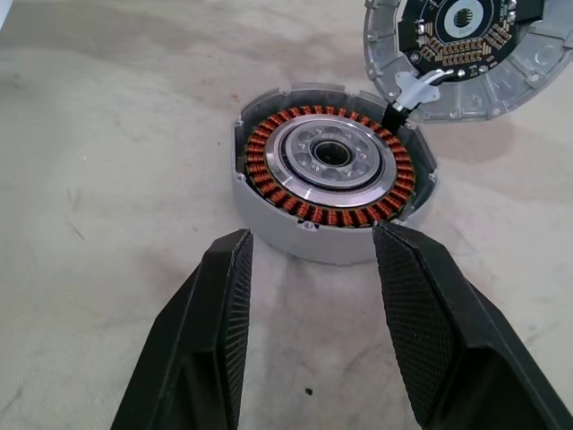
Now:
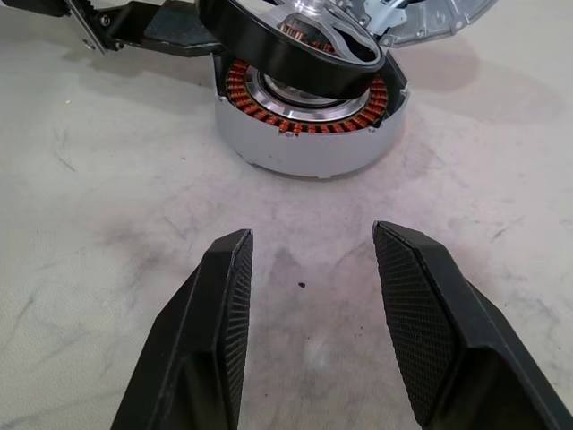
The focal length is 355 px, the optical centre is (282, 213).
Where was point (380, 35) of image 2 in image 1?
[410, 109]
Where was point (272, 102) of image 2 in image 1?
[292, 180]
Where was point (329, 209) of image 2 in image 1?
[346, 299]
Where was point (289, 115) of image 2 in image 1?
[309, 196]
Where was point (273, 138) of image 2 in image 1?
[291, 227]
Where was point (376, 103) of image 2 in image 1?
[402, 185]
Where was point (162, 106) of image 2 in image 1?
[178, 168]
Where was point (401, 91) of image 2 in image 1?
[430, 176]
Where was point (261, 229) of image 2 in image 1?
[272, 320]
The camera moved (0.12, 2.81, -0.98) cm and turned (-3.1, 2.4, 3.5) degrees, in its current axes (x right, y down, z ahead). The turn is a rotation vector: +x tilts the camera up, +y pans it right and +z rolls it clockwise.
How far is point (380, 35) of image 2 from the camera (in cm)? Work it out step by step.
Same point in image 1: (410, 109)
Lens distortion: small
Without the rotation = (410, 109) rotated by (3.1, -2.4, -3.5) degrees = (388, 82)
Disparity in y = 82 - 35 = 47 px
Pixels from centre = 82 - 213 = -131 px
Depth = (focal length × move down - pixels from centre × move ahead) / disparity = (355 × 2.81 - (-131) × (-0.98)) / 47 = (997.55 - 128.38) / 47 = 869.17 / 47 = 18.5 cm
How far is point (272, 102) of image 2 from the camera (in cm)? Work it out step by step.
Same point in image 1: (292, 180)
Lens distortion: small
Without the rotation = (292, 180) rotated by (3.1, -2.4, -3.5) degrees = (275, 160)
Disparity in y = 160 - 102 = 58 px
Pixels from centre = 160 - 213 = -53 px
Depth = (focal length × move down - pixels from centre × move ahead) / disparity = (355 × 2.81 - (-53) × (-0.98)) / 58 = (997.55 - 51.94) / 58 = 945.61 / 58 = 16.3 cm
